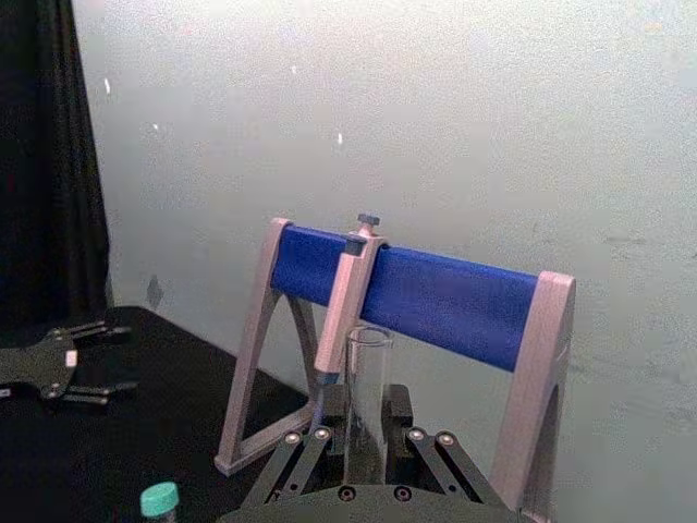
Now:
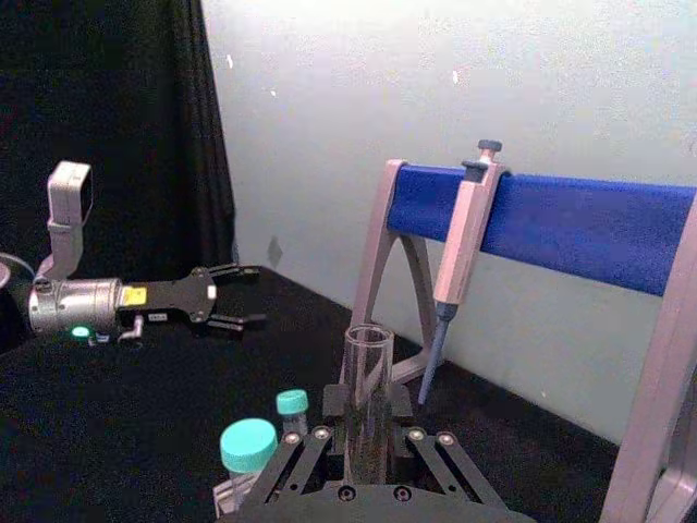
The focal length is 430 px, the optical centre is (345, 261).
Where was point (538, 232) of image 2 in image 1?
[410, 304]
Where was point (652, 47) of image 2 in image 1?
[502, 139]
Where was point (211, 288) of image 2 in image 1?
[71, 353]
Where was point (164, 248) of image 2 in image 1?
[19, 286]
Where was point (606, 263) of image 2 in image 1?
[467, 337]
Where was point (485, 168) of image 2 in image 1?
[364, 242]
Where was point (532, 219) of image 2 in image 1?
[405, 291]
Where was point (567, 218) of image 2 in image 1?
[435, 293]
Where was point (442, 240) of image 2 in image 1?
[324, 305]
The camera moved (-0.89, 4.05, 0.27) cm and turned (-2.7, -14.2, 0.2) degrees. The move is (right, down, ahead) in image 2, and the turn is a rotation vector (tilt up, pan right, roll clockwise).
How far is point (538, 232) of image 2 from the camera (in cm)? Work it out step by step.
Match in image 1: (410, 304)
Lens distortion: small
Corrected for the turn = (410, 304) rotated by (2.7, 14.2, -0.2) degrees = (525, 285)
Parallax in y = 285 - 232 = 53 px
Pixels from centre = 285 - 261 = 24 px
Depth = (focal length * move down - pixels from centre * move ahead) / parallax = (430 * 4.05 - 24 * 0.27) / 53 = (1741.5 - 6.48) / 53 = 1735.02 / 53 = 32.7 cm
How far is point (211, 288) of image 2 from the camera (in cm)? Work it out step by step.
Match in image 1: (71, 353)
Lens distortion: small
Corrected for the turn = (71, 353) rotated by (2.7, 14.2, -0.2) degrees = (205, 324)
Parallax in y = 324 - 288 = 36 px
Pixels from centre = 324 - 261 = 63 px
Depth = (focal length * move down - pixels from centre * move ahead) / parallax = (430 * 4.05 - 63 * 0.27) / 36 = (1741.5 - 17.01) / 36 = 1724.49 / 36 = 47.9 cm
